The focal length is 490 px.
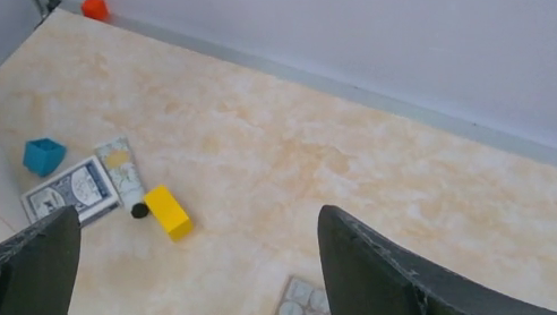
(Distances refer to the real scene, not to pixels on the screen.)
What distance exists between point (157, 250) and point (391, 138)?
0.882 feet

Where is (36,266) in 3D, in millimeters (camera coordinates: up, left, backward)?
(-24, 54, -103)

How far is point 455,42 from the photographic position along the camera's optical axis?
493 millimetres

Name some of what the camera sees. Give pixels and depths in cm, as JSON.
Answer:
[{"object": "yellow block", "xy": [168, 212], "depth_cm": 46.6}, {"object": "blue-grey patterned card box", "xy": [71, 189], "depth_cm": 48.8}]

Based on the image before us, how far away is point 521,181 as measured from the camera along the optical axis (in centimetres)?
50.6

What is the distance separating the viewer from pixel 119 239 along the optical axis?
0.479m

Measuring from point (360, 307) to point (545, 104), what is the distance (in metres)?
0.468

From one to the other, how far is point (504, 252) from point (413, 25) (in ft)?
0.743

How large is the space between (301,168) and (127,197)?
183 millimetres

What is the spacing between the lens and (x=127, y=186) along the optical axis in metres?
0.488

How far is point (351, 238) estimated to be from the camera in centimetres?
12.1

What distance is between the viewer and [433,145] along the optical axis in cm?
53.1

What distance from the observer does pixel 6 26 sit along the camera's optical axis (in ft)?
2.228

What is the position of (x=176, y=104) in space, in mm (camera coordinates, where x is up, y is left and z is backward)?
(63, 123, -571)

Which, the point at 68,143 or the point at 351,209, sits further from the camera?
the point at 68,143

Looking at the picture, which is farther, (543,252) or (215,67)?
(215,67)

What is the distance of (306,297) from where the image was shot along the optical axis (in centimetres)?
43.6

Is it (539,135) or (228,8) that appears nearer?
(539,135)
